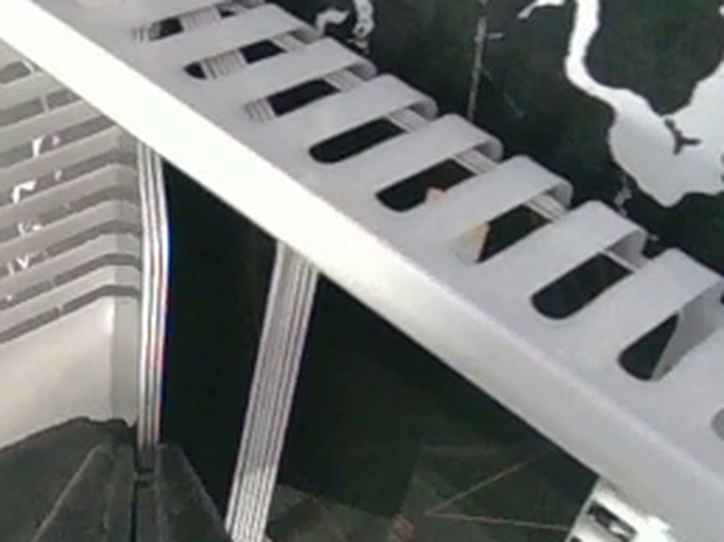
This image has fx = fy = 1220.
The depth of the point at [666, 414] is 10 cm.
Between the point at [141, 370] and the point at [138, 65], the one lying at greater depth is the point at [141, 370].
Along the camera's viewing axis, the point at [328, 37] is 16 cm out.
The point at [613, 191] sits 14 cm from the camera.
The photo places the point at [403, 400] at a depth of 17 cm.
